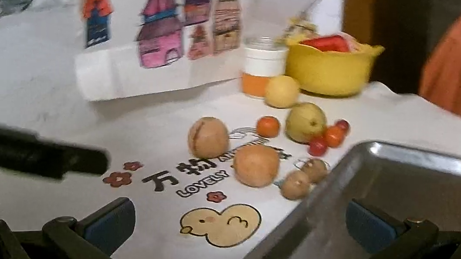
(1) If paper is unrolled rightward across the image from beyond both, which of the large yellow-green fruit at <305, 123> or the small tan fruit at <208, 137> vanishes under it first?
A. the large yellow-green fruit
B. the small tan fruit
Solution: B
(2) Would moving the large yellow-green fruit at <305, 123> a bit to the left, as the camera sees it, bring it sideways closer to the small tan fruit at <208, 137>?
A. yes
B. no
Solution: A
